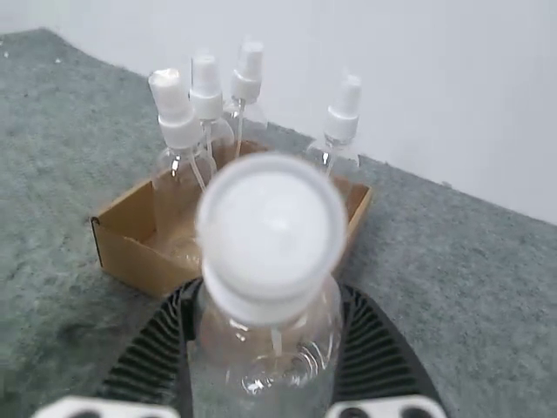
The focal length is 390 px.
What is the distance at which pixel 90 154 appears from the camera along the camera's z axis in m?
0.398

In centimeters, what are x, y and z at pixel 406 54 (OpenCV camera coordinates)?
(12.0, -15.6, 39.5)

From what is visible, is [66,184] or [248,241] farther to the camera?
[66,184]

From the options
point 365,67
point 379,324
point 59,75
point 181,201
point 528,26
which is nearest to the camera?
point 379,324

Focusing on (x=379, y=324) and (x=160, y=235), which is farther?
(x=160, y=235)

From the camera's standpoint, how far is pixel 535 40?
34.2 cm

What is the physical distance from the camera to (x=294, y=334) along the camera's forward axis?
107mm

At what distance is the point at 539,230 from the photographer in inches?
15.88

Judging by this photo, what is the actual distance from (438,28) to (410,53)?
3.3 cm

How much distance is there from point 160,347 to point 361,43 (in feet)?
1.282

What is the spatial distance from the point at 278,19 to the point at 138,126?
0.652 ft

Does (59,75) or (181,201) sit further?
(59,75)

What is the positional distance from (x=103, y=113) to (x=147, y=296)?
0.285 m

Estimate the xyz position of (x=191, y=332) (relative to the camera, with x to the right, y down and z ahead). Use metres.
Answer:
(-0.027, 0.035, 0.112)

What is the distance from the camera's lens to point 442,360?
274mm

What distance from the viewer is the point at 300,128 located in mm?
496

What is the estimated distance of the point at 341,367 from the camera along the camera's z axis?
0.093m

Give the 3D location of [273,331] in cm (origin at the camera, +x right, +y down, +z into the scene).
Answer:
(-0.3, 3.2, 10.4)

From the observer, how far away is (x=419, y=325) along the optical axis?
0.959ft

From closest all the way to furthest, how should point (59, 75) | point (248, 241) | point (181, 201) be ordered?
point (248, 241)
point (181, 201)
point (59, 75)

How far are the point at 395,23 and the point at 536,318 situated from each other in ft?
0.962

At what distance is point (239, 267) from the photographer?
2.83 inches

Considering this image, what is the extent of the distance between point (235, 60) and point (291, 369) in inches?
17.64
